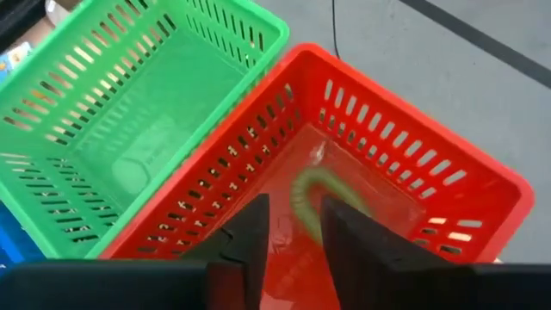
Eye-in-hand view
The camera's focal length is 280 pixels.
[INFO] the green basket located at 129,95 side relative to gripper (left/right): left
